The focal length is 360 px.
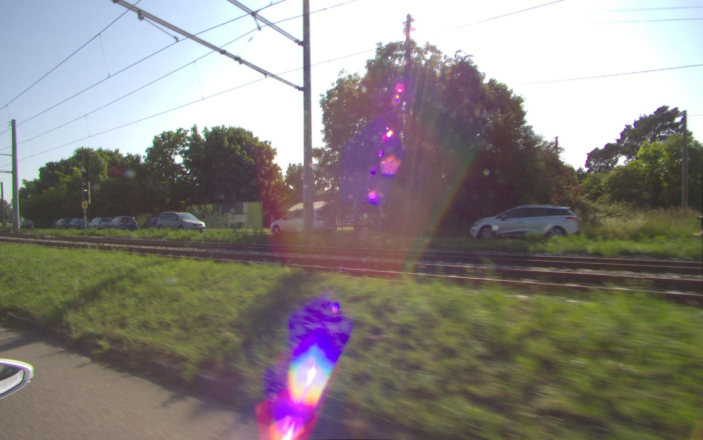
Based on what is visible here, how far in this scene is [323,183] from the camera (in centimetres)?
3112

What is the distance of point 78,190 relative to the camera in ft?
154

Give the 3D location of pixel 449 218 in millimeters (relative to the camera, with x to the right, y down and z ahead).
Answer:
(5198, -428, 19063)

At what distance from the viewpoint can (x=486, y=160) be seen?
1834 centimetres

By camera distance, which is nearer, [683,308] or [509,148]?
[683,308]

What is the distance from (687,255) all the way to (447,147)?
11907 millimetres

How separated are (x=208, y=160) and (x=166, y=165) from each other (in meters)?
5.55

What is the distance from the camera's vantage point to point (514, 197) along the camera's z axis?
19.7 m

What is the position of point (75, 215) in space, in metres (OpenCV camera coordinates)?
(-38.60, -1.56, 50.12)

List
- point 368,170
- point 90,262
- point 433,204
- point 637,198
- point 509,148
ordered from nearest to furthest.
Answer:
point 90,262 → point 509,148 → point 433,204 → point 368,170 → point 637,198

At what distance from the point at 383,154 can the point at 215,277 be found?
55.6ft

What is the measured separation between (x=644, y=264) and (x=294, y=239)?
35.3 feet

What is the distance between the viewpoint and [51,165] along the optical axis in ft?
189

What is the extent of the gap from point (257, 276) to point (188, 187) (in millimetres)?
53853

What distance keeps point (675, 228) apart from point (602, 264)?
9.84 m

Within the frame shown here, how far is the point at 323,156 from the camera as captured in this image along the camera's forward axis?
30.5 m

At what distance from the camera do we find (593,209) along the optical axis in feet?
81.6

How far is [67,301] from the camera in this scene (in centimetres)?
538

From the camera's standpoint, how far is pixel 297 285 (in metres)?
4.89

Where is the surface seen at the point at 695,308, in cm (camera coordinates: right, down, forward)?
(388, 89, 406)

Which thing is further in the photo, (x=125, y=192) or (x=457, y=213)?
(x=125, y=192)

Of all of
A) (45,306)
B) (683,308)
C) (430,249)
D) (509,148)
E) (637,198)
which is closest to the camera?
(683,308)
